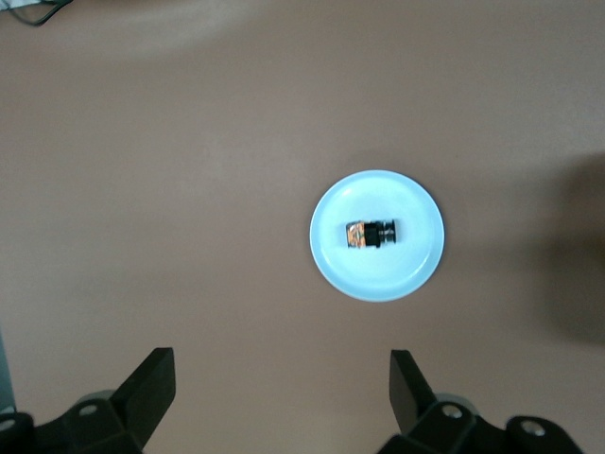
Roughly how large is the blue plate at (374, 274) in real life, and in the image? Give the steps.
Actual span ~ 18.5 cm
Edges: (310, 235), (443, 235)
Apparent span = 443 - 310 = 133 px
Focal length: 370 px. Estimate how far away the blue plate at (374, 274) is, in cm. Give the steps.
Distance from the camera = focal length * actual span / apparent span = 370 * 18.5 / 133 = 51.5 cm
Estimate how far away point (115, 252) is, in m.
0.631
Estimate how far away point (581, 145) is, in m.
0.460
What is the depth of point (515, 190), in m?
0.484
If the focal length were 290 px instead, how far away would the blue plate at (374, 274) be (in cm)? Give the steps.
Distance from the camera = focal length * actual span / apparent span = 290 * 18.5 / 133 = 40.3 cm
